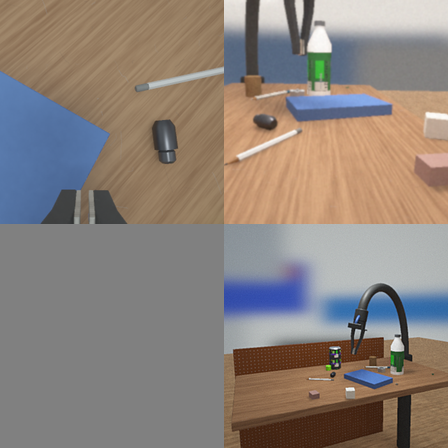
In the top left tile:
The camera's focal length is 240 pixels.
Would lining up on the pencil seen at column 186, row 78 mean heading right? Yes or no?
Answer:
yes
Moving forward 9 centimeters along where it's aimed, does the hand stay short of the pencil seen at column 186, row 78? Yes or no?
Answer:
yes
